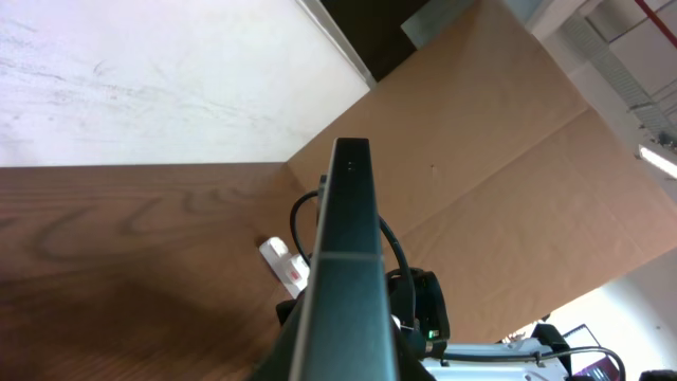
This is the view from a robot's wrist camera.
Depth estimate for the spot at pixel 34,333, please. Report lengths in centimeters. I'd say 30.9 cm.
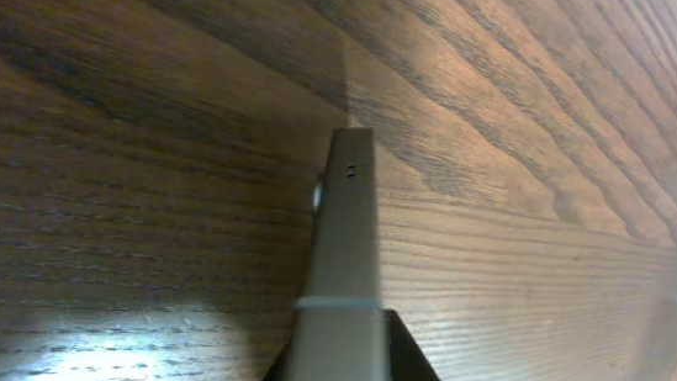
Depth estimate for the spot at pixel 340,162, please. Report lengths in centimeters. I'd say 8.9 cm.
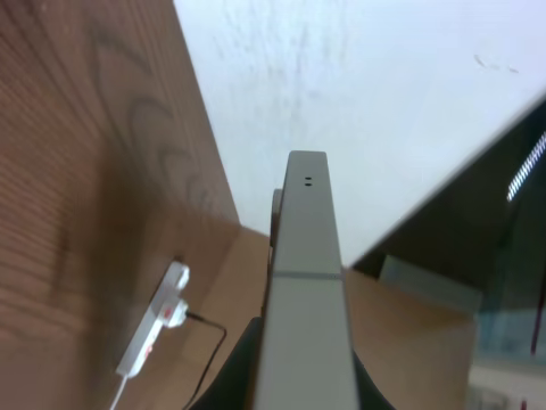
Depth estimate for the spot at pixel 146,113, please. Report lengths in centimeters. I'd say 41.7 cm.
